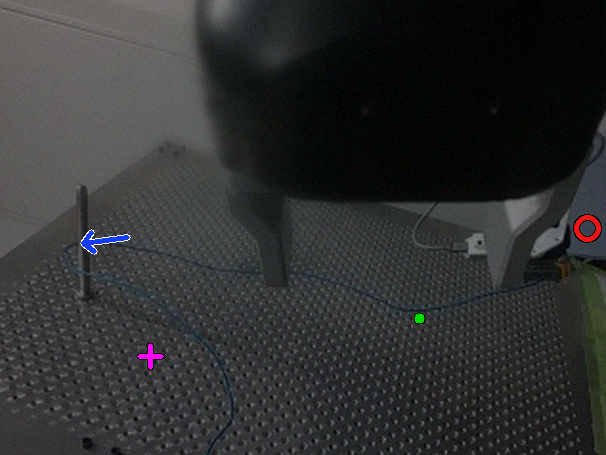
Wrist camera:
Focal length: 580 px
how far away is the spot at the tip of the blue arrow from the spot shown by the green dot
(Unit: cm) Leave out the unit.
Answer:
45.6
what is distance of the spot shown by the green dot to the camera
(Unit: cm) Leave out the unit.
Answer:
82.5
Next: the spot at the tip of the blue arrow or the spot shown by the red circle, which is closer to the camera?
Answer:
spot at the tip of the blue arrow
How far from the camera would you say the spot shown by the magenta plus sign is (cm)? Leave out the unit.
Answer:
68.3
